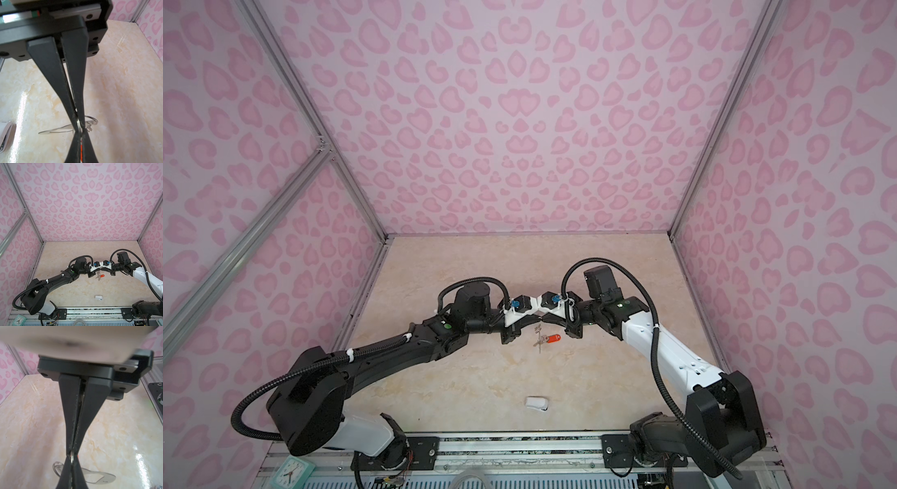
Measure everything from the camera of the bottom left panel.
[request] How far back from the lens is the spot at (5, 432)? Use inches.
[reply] Around 13.3 in.
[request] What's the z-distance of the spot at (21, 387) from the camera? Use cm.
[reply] Looks like 53.3 cm.
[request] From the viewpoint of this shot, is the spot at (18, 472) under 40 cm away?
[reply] Yes.
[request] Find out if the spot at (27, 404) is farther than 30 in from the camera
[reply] No.
